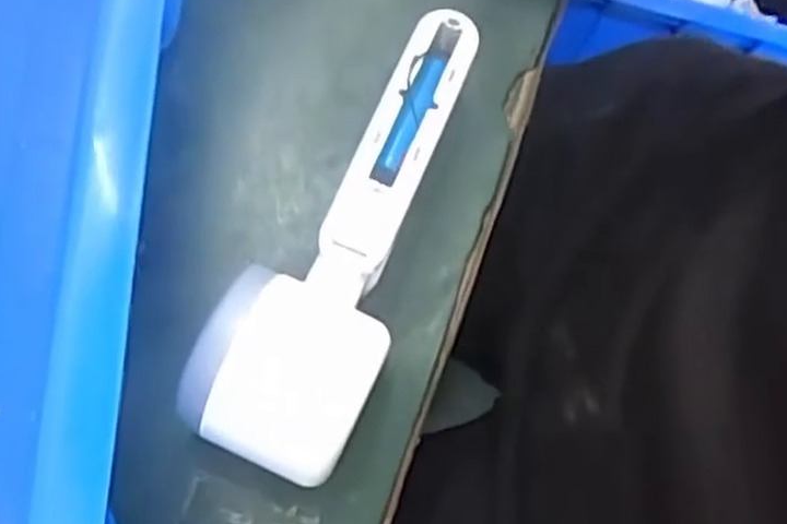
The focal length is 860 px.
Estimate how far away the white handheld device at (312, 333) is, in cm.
30.2
